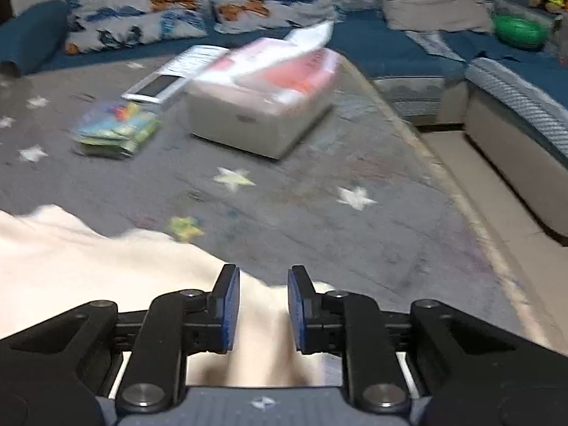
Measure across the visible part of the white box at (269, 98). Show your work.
Physical span ≈ 13.6 cm
Edges: (189, 120), (337, 81)
Apparent span = √((337 - 189)² + (120 - 81)²) = 153 px
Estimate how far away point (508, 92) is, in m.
1.25
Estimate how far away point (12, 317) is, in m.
0.16
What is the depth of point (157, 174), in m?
0.31
